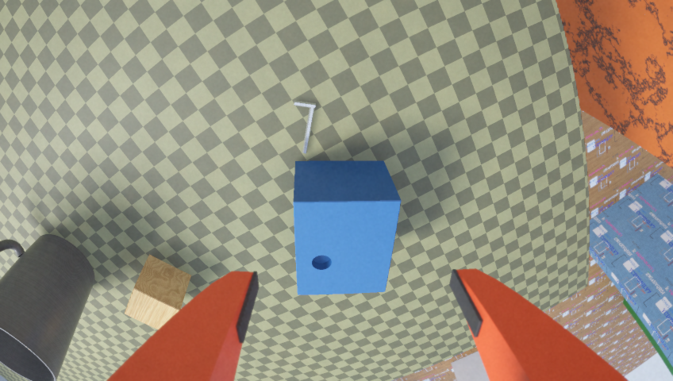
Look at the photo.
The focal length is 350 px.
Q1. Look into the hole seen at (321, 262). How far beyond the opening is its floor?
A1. 7 mm

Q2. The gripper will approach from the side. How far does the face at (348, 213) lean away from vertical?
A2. 90°

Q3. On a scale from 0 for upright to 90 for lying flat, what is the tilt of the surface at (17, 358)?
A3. 2°

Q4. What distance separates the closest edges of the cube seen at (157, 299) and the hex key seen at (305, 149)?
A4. 167 mm

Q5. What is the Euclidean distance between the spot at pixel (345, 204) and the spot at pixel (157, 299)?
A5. 186 mm

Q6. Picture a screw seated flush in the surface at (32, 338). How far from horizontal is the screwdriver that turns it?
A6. 2°

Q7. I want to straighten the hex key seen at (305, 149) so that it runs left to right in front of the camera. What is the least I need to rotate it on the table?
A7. 79°

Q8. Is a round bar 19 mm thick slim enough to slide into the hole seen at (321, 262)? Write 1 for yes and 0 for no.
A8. 0

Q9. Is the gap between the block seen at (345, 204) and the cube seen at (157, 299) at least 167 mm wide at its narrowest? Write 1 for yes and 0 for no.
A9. 0

